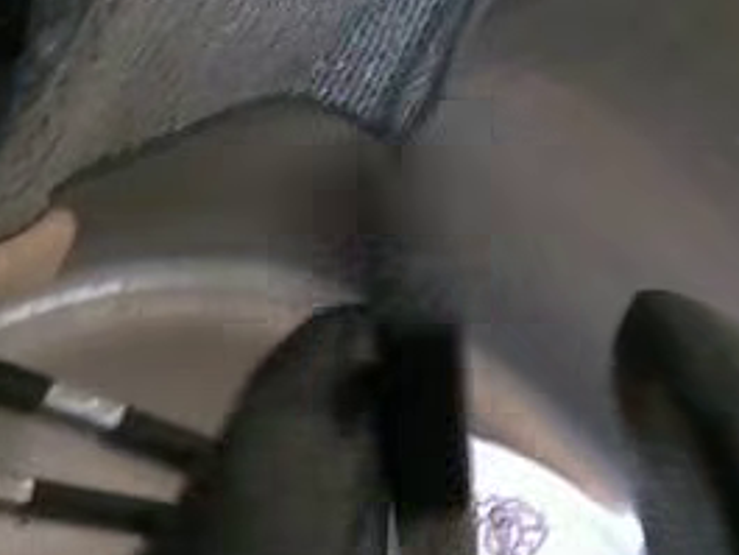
The spot at (506, 481) is how far from the camera? (Unit: centimetres) Just the number.
33.1

Which is further off, the spot at (355, 76) or the spot at (336, 520)?
spot at (355, 76)

Tell me the distance from the viewpoint to the spot at (71, 333). (Unit: centimetres) Just the number.
31.9

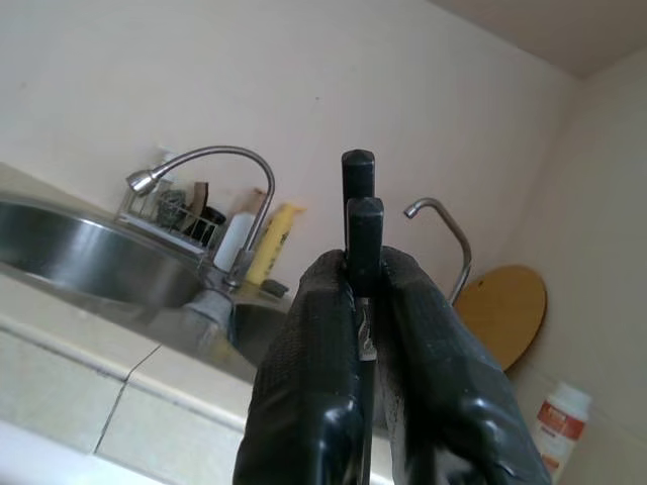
The red label at (557, 429) is how far from the camera? (Unit: centimetres) Just the number.
48.7

Which is further off, the spot at (512, 403) or the spot at (557, 137)?
spot at (557, 137)

Tell me the distance from the viewpoint to the spot at (65, 255). (Unit: centimetres) Just the number.
76.1

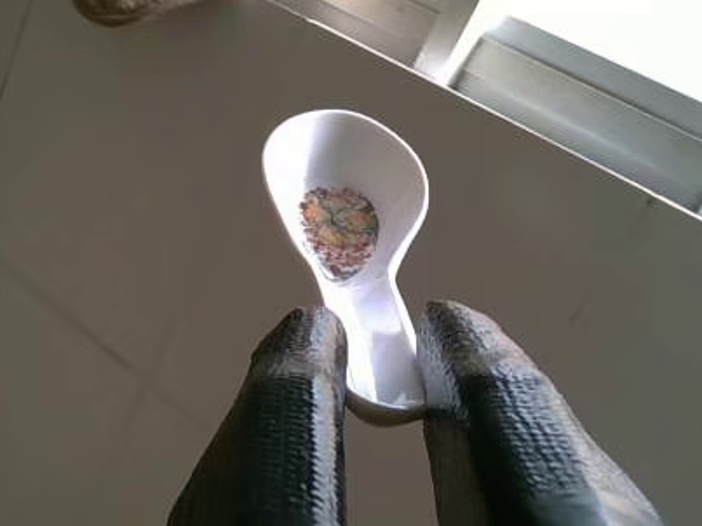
The white ceramic spoon at (352, 225) is how far from the camera? (Unit: centimetres) Just the number.
15.6

Which is further off, the spot at (519, 399) or the spot at (276, 145)?
spot at (276, 145)

Tell me the distance from the viewpoint to the spot at (424, 194). (Unit: centimetres) Just the number.
16.3

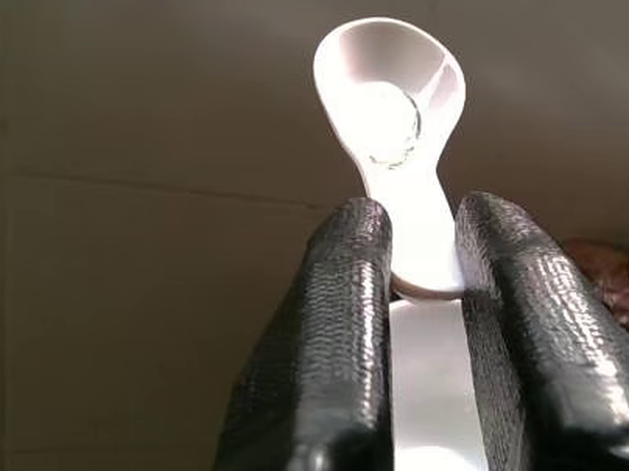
The white spoon at (393, 115) is how far from the camera? (Unit: centimetres) Just the number.
15.7

Which is further off, the spot at (418, 72) or the spot at (38, 316)?
spot at (38, 316)

Tell me the distance from the viewpoint to the spot at (31, 313). (Unit: centimetres) Just the number.
41.3

